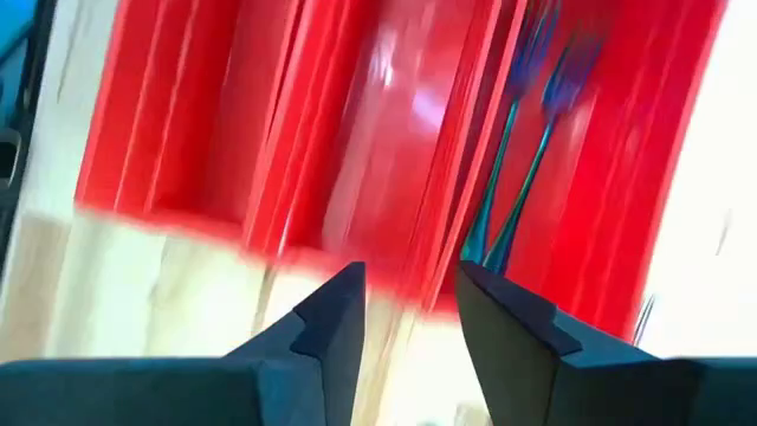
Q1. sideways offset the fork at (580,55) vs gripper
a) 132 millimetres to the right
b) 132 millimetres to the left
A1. a

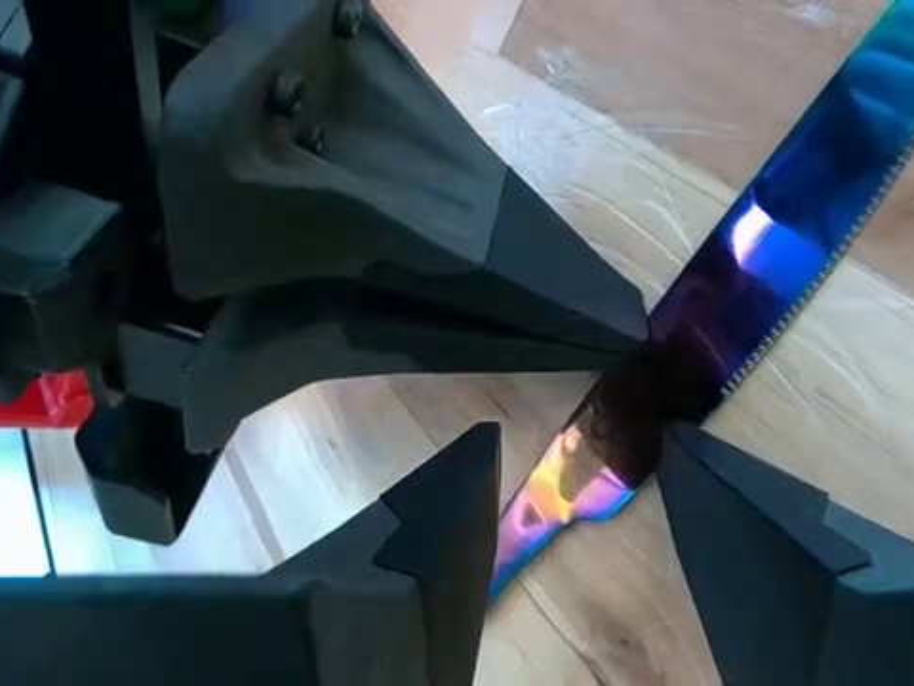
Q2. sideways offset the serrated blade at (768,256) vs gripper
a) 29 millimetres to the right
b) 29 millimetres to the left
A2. a

